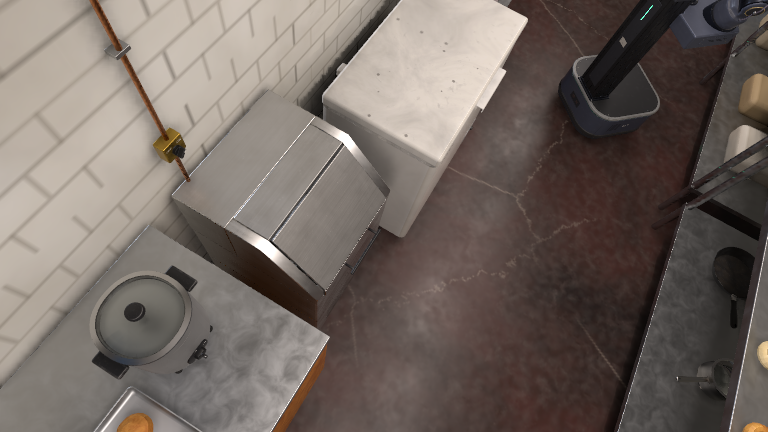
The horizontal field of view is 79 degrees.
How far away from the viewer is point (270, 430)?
4.008ft

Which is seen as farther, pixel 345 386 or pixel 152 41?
pixel 345 386

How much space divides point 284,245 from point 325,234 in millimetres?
159

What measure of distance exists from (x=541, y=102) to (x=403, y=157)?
1598mm

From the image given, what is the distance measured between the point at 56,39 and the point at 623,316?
8.618 feet

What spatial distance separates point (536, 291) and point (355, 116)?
1.397 m

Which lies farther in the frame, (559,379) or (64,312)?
(559,379)

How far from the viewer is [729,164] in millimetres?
2309

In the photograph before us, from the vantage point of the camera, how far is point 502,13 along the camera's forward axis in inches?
81.44

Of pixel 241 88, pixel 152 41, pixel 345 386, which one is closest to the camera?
pixel 152 41

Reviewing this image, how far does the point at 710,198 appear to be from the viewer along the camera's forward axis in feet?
7.681

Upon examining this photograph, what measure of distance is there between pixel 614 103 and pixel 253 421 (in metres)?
2.582

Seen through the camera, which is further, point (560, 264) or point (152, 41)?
point (560, 264)

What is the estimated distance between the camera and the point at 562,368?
232.2 cm

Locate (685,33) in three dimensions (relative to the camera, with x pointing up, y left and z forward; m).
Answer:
(0.851, -1.407, 2.171)

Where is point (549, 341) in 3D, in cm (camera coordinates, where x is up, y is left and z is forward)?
(-63.9, -84.3, 237.0)

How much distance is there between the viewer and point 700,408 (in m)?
2.048

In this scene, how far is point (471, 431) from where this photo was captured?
214.8 centimetres

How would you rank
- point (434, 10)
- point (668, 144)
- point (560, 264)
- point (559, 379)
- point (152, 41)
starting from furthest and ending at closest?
point (668, 144) > point (560, 264) > point (559, 379) > point (434, 10) > point (152, 41)

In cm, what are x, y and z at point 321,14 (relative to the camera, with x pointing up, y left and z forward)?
(74.2, 23.0, 171.5)

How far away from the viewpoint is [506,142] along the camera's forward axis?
2.838 m

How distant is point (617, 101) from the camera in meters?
2.755

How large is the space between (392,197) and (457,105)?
523 millimetres
